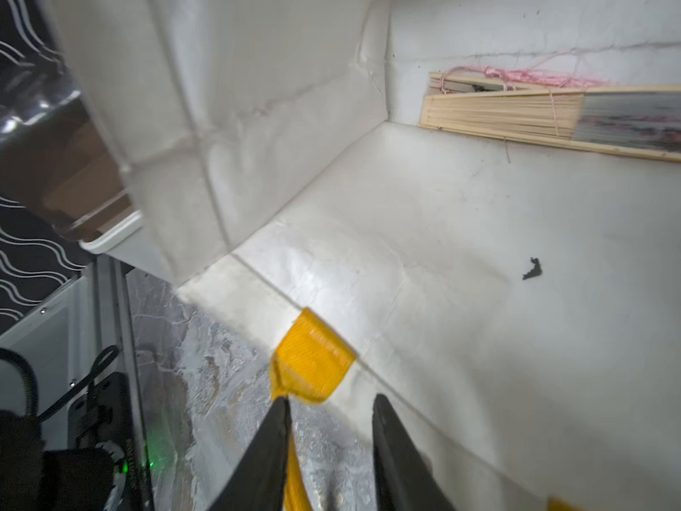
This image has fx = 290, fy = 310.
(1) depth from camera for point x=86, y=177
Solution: I'd estimate 21.9 centimeters.
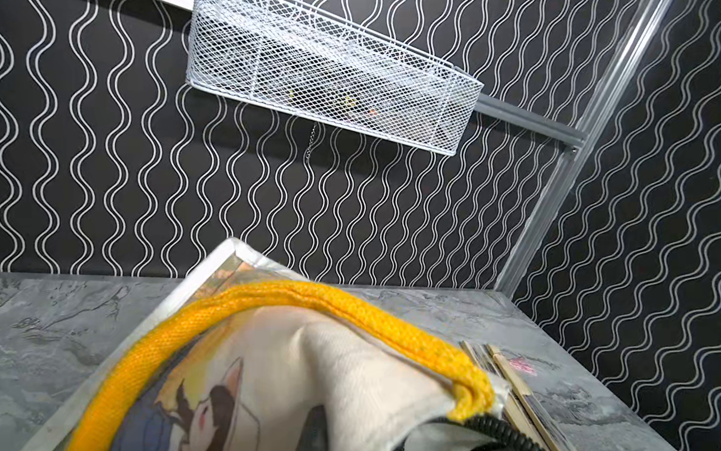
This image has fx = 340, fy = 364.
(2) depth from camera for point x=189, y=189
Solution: I'd estimate 50.5 centimeters.
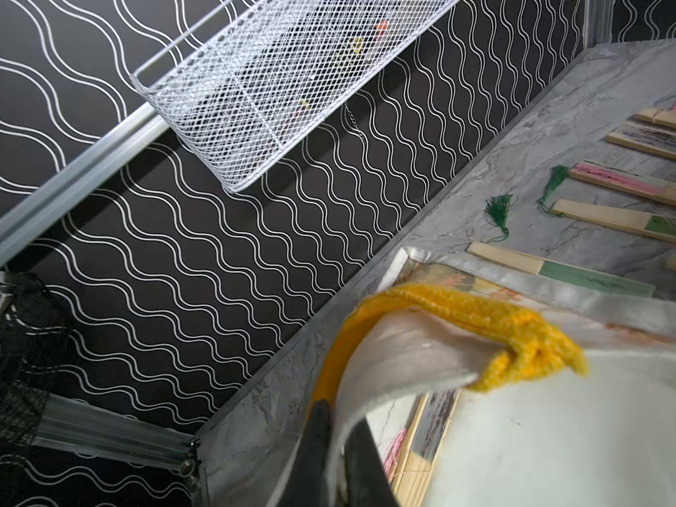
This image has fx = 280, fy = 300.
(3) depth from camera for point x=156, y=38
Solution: I'd estimate 30.3 centimeters.
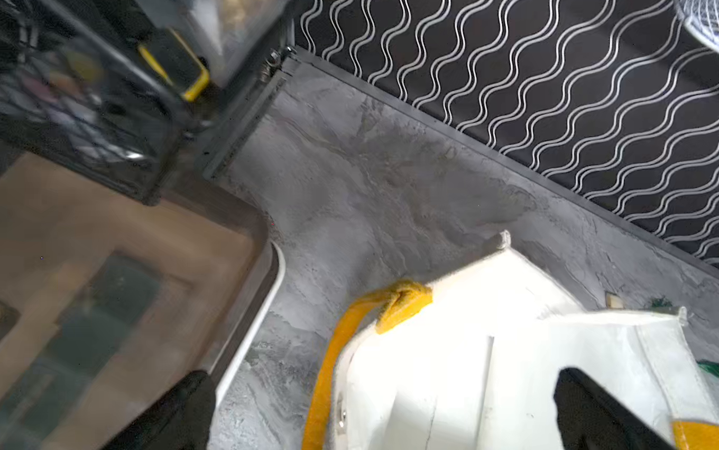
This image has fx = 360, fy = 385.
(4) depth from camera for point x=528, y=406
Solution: I'd estimate 8.2 centimeters.
